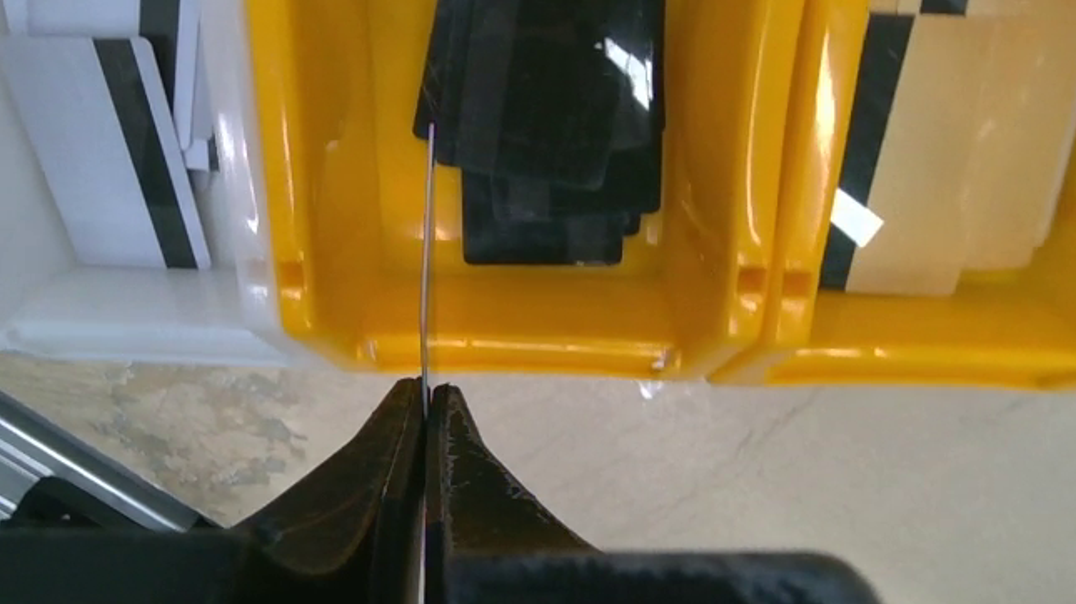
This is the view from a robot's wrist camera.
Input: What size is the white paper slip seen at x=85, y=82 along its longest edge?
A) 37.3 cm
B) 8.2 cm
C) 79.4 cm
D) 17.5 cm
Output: B
